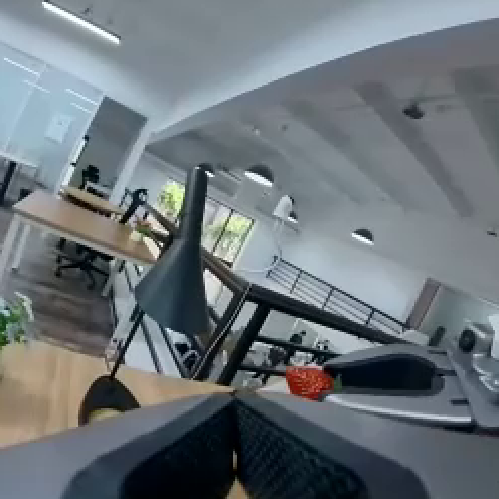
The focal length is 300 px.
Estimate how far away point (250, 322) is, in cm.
142.7
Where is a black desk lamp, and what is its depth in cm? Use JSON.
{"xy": [170, 292], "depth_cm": 46.8}
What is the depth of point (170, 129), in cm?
432.2
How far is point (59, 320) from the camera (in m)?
2.100
